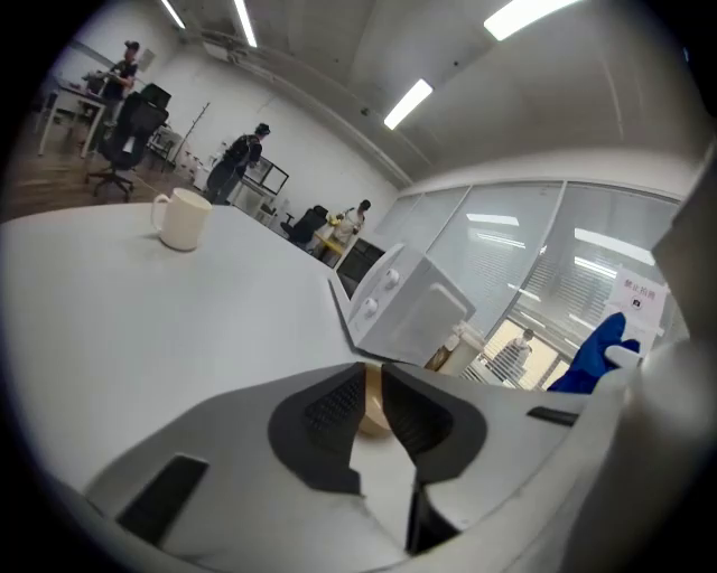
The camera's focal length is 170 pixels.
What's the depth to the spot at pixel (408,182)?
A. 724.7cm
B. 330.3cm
B.
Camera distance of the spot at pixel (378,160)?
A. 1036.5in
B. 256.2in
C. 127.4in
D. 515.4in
C.
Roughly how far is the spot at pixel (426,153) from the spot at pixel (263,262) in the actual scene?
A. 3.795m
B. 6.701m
A.
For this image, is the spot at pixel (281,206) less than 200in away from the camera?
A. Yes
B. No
A.
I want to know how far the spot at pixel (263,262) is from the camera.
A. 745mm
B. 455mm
B.
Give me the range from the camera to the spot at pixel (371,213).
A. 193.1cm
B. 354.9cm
B.
